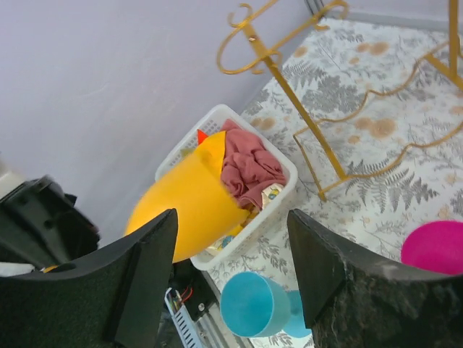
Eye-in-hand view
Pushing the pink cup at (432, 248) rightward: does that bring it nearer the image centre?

no

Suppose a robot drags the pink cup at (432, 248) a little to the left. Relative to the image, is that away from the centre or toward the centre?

toward the centre

